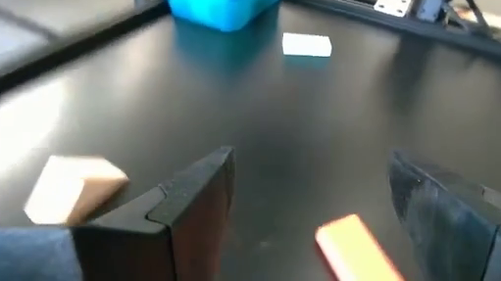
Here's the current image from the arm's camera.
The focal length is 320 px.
(1) If this photo were cropped to just its right half, would most of the orange bar survive the crop?
A. no
B. yes
Solution: B.
(2) After flipping this image so top swaps with bottom, is the orange bar on the right or left?
A. left
B. right
Solution: B.
